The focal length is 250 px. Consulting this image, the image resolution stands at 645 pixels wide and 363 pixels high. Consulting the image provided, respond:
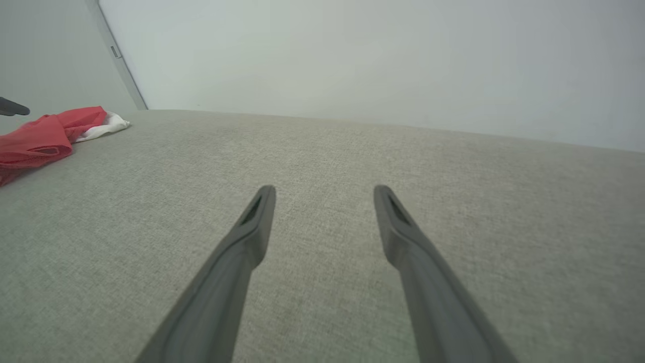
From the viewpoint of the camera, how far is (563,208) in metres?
0.162

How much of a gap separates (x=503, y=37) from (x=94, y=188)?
0.564 meters

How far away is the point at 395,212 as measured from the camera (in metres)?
0.090

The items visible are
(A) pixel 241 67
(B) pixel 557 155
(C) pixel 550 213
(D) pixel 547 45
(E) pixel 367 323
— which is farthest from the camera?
(A) pixel 241 67

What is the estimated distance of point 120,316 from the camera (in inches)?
5.02

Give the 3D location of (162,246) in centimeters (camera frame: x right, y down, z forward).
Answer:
(-10.8, 4.6, 16.4)

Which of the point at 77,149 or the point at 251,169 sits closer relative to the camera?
the point at 251,169

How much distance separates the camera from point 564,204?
0.542 ft

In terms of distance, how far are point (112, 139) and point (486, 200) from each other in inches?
18.19

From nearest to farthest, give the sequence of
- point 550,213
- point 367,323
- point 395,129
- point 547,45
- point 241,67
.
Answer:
point 367,323
point 550,213
point 395,129
point 547,45
point 241,67

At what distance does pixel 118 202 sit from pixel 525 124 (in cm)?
57.4

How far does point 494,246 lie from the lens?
0.140 metres

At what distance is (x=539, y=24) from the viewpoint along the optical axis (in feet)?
1.101

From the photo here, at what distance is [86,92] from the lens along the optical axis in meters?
0.688

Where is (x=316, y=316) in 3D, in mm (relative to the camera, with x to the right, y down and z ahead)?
(-2, 67, 118)

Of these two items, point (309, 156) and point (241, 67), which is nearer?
point (309, 156)

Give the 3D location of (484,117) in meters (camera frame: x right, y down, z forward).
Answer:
(0.290, -0.109, 0.429)

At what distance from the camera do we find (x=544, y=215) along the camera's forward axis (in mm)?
157

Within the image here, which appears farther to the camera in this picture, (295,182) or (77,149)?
(77,149)

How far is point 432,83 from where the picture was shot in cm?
43.7

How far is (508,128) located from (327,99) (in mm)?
345

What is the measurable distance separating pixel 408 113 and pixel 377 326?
442 millimetres

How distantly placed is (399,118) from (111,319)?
497 millimetres
